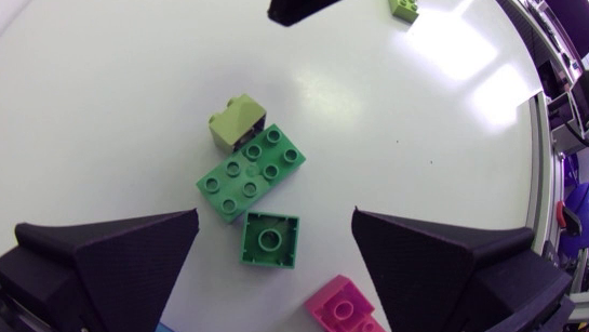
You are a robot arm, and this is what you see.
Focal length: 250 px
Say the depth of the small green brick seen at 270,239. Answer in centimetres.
13.8

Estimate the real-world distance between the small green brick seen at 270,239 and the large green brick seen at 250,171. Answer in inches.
1.7

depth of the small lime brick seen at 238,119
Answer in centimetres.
13.9

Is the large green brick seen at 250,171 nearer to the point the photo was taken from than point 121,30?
yep

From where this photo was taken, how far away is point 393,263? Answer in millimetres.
80

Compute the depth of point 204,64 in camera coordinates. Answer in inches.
7.0

